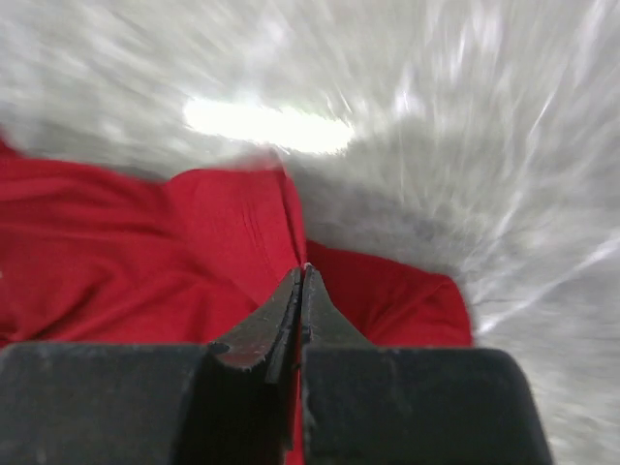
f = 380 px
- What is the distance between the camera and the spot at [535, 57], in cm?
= 25
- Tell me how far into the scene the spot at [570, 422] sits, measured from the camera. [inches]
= 11
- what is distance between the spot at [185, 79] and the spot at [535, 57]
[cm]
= 27
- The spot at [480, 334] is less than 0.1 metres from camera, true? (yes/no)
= No
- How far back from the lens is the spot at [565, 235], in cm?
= 26
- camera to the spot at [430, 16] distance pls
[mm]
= 262
